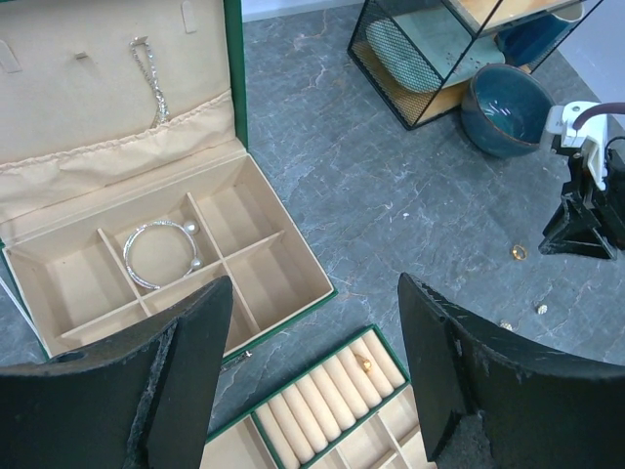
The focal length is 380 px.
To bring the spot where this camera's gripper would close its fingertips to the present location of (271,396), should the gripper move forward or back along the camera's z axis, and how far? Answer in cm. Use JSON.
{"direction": "forward", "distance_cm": 19.7}

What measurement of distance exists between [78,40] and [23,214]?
6.11 inches

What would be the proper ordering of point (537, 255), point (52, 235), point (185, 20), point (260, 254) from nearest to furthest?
point (185, 20), point (52, 235), point (260, 254), point (537, 255)

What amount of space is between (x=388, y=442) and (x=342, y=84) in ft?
1.477

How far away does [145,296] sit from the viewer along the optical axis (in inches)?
13.26

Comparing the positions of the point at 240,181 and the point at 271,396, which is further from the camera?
the point at 240,181

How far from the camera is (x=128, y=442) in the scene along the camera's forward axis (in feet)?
0.226

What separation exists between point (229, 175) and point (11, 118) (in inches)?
7.38

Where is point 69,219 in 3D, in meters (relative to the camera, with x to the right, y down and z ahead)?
(-0.211, -0.014, 0.322)

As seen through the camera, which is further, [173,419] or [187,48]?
[187,48]

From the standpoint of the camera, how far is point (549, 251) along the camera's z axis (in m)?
0.445

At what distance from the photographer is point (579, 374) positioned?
0.047 meters

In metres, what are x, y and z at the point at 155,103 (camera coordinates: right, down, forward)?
(-0.134, -0.109, 0.313)

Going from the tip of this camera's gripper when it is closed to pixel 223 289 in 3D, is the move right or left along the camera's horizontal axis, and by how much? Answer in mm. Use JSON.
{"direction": "left", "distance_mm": 32}

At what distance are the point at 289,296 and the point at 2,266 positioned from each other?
0.269m

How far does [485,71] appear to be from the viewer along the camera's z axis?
53.4 cm

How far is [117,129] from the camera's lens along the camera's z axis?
309 mm

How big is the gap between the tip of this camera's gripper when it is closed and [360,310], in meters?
0.284

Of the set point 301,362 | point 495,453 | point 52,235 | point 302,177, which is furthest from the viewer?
point 302,177

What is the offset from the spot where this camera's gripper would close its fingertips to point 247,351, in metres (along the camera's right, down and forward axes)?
(-0.058, 0.079, 0.175)

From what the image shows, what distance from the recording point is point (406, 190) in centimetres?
50.0

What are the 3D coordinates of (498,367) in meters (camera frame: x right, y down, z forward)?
(0.032, 0.023, 0.067)

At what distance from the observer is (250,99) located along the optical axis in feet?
1.609

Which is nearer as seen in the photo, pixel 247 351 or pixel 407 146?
pixel 247 351

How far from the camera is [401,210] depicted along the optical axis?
0.486 meters

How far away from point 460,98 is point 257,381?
481mm

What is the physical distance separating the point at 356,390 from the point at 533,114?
1.537 ft
